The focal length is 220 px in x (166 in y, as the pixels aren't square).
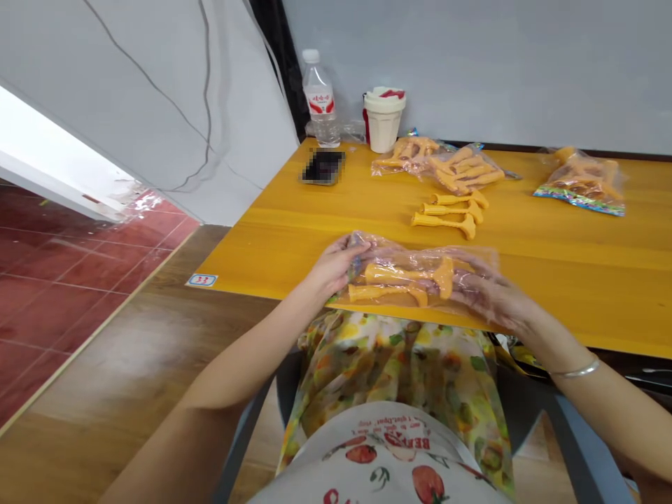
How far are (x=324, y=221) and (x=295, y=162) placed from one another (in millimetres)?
254

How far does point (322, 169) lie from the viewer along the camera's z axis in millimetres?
669

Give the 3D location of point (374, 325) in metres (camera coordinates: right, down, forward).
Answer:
(0.088, 0.217, 0.489)

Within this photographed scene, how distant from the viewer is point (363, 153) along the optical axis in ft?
1.864

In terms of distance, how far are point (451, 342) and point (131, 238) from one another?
2067 mm

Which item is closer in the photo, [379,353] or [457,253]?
[457,253]

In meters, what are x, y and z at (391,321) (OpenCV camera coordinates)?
(0.134, 0.219, 0.518)

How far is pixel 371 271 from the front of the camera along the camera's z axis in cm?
30.9

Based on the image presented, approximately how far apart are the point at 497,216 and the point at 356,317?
0.413 metres

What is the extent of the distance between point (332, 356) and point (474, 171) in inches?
23.58

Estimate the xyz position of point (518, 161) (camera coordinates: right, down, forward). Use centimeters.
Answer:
(46.6, -30.6, 49.6)

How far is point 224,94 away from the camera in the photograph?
0.612 meters

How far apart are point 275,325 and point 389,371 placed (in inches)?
10.41

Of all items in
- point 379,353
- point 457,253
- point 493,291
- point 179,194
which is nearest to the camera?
point 493,291

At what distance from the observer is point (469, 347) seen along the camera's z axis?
435 millimetres

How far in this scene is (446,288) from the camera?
26.4 centimetres

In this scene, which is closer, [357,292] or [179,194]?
[357,292]

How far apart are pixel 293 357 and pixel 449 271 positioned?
425 millimetres

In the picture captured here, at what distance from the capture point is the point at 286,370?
1.573 feet

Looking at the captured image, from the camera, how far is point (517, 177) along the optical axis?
43.7cm

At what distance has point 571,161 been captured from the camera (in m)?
0.380

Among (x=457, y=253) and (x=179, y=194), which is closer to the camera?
(x=457, y=253)

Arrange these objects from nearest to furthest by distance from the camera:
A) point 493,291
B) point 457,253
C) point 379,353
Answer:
point 493,291, point 457,253, point 379,353
